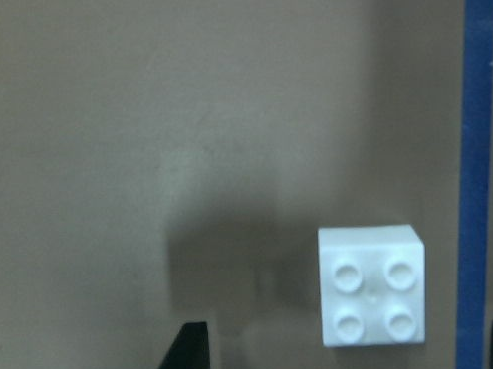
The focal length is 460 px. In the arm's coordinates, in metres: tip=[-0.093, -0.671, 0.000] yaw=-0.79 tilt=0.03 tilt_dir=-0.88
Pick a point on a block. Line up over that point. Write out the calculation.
Block: pixel (372, 286)
Where the gripper would land: (352, 326)
Offset right in the image ≈ 0.006 m
Offset up in the image ≈ 0.018 m
Image right, in the arm's axes = (cos(yaw), sin(yaw)) = (cos(-0.79), sin(-0.79)) = (0.704, -0.710)
Image up, in the arm's axes = (-sin(yaw), cos(yaw)) = (0.710, 0.704)
Move = offset right · image right + offset up · image up = 0.006 · (0.704, -0.710) + 0.018 · (0.710, 0.704) = (0.017, 0.008) m
Target = tip + move = (-0.093, -0.671) + (0.017, 0.008) = (-0.076, -0.663) m
Length of the move = √(0.017² + 0.008²) = 0.019 m
Lined up before moving (within 0.02 m)? 0.019 < 0.02, so yes
